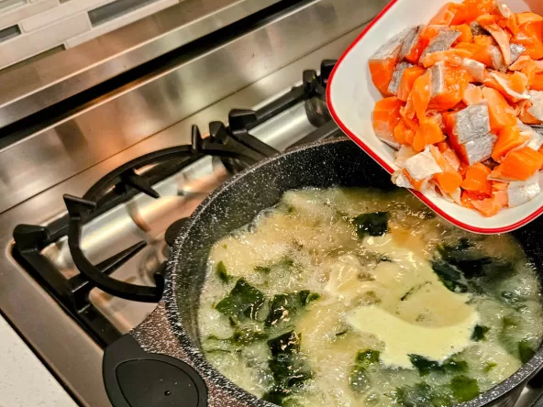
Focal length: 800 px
Input: Give me the depth of the black cast iron burner grate at (144, 181). Report lengths in millimeters.
Output: Estimated at 631 millimetres.
